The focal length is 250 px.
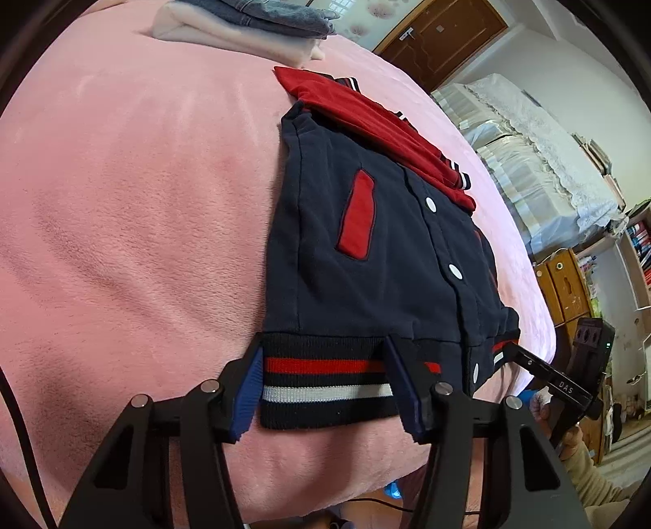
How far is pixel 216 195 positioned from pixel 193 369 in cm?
8.5

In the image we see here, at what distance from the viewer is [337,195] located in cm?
15.7

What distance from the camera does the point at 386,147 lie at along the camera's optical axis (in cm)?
24.5

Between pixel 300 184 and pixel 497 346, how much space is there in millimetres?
231

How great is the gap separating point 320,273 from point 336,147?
0.388 feet

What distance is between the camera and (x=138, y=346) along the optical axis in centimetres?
7.0

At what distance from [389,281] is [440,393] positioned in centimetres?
8.5

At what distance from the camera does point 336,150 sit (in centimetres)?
18.3

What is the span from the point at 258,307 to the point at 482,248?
0.282m

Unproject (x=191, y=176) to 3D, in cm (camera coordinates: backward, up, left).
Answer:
(-11.4, 4.7, 7.1)

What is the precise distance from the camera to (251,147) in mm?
148

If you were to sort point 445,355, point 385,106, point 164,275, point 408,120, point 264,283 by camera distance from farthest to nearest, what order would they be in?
1. point 408,120
2. point 385,106
3. point 445,355
4. point 264,283
5. point 164,275

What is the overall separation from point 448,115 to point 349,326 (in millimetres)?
2010

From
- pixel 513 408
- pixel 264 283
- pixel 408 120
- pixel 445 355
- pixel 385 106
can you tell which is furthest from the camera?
pixel 408 120

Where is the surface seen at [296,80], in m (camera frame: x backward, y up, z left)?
(-0.232, 0.214, 0.033)

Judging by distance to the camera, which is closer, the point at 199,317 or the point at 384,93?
the point at 199,317

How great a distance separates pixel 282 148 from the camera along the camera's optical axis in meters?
0.163

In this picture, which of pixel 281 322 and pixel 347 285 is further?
pixel 347 285

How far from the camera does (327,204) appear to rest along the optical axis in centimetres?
14.5

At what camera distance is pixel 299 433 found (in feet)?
0.282

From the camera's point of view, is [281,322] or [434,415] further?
[281,322]

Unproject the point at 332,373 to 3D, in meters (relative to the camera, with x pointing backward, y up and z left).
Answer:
(-0.104, -0.048, -0.003)

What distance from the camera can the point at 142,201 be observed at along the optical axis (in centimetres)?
9.3
